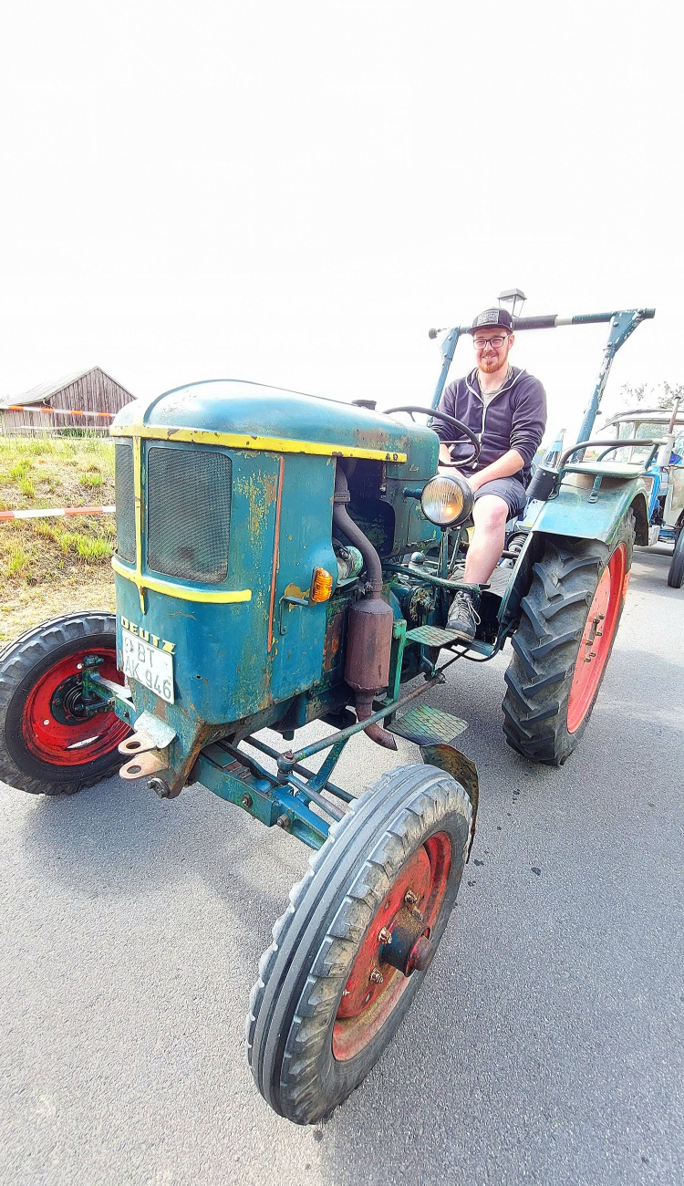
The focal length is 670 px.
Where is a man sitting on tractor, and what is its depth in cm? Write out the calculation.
Pixel: (499, 455)
Edge pixels: (471, 640), (502, 308)
Apparent span = √((502 - 471)² + (640 - 308)²) = 333 px
Real span ≈ 134.2 cm
Depth = focal length · real span / apparent span = 670 · 134.2 / 333 = 270.0 cm
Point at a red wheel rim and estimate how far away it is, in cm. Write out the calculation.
Pixel: (384, 995)
Edge pixels: (336, 1059), (441, 831)
Apparent span = √((441 - 336)² + (1059 - 831)²) = 251 px
Real span ≈ 51.5 cm
Depth = focal length · real span / apparent span = 670 · 51.5 / 251 = 137.5 cm
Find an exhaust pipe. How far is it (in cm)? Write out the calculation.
Pixel: (365, 623)
Edge pixels: (339, 463), (379, 743)
Apparent span = √((379 - 339)² + (743 - 463)²) = 283 px
Real span ≈ 74.0 cm
Depth = focal length · real span / apparent span = 670 · 74.0 / 283 = 175.2 cm
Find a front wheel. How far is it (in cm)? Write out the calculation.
Pixel: (357, 943)
Edge pixels: (279, 1114), (435, 769)
Apparent span = √((435 - 279)² + (1114 - 769)²) = 379 px
Real span ≈ 69.8 cm
Depth = focal length · real span / apparent span = 670 · 69.8 / 379 = 123.4 cm
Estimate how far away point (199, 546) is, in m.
1.37
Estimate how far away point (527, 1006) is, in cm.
153.7
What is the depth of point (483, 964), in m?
1.63
